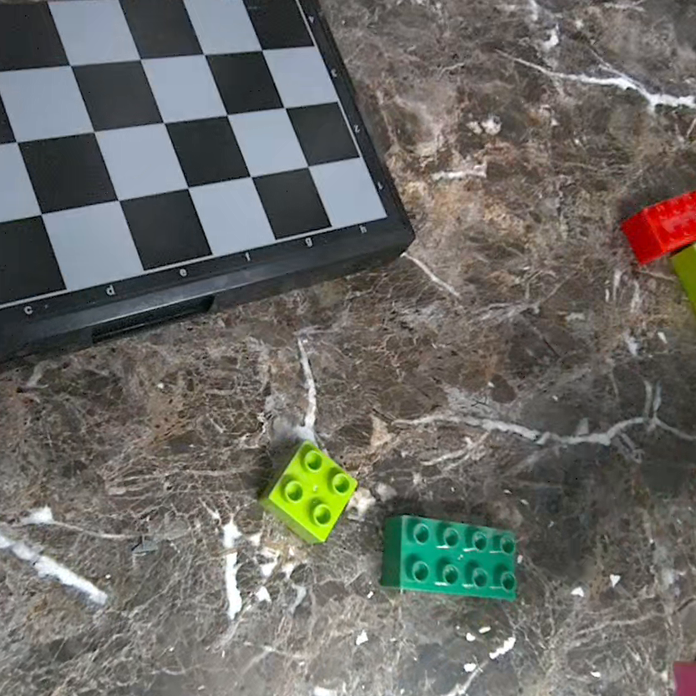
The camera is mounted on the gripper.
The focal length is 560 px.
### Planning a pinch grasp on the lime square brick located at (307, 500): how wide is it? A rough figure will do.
3 centimeters

